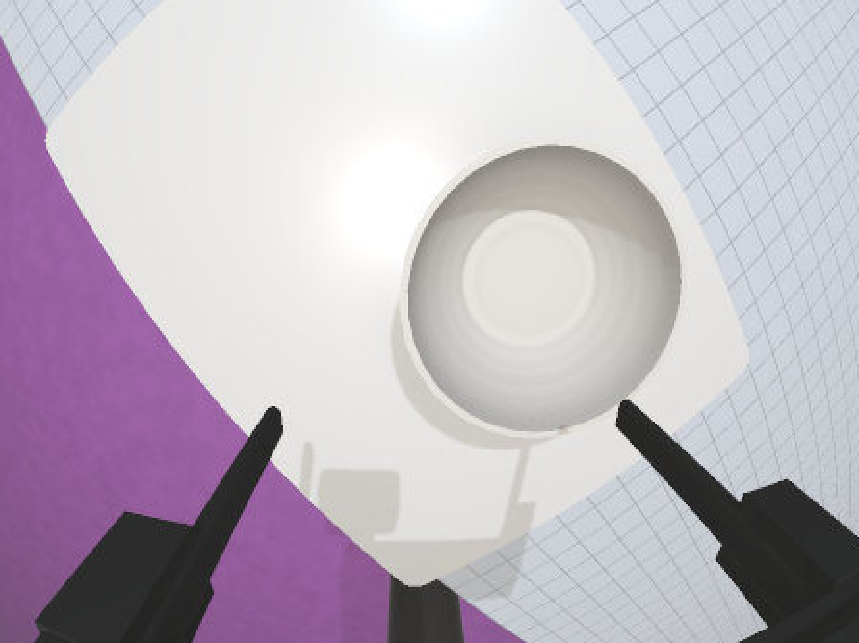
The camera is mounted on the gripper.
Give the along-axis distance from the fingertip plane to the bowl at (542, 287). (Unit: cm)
about 7.8 cm

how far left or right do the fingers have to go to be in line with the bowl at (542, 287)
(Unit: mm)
right 49 mm

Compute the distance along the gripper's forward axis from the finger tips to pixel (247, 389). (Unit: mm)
about 85 mm

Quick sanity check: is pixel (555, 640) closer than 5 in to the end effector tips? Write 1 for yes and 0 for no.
0

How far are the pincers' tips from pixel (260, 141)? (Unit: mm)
about 149 mm

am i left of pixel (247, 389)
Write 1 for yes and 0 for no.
0

